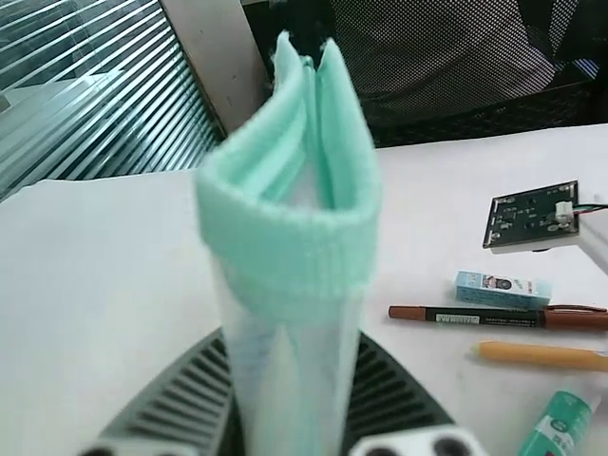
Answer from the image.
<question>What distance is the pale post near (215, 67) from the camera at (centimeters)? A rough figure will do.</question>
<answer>109 centimetres</answer>
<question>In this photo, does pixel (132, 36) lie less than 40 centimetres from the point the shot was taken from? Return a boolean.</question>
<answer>false</answer>
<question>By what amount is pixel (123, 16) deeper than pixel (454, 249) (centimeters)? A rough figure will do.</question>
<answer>52 centimetres</answer>
